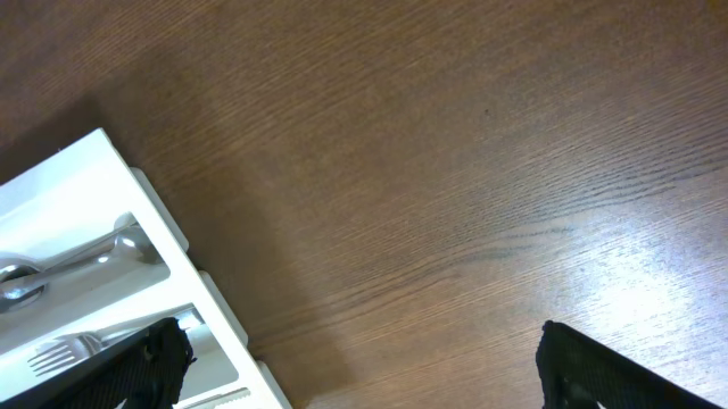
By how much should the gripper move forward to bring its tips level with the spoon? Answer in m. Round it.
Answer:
0.22m
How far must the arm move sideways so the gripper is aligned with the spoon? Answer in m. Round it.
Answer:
Left: 0.22m
